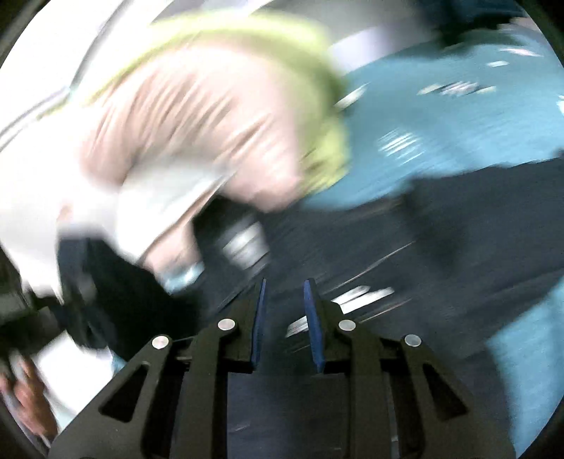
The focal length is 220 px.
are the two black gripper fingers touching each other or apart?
They are apart, with a gap between them.

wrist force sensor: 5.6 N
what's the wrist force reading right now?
5.6 N

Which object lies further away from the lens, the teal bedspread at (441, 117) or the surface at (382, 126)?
The surface at (382, 126)

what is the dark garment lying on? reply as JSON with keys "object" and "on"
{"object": "dark garment", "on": "teal fabric"}

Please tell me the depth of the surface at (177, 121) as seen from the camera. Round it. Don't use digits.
Twenty-six centimetres

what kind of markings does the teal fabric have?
scattered white patches

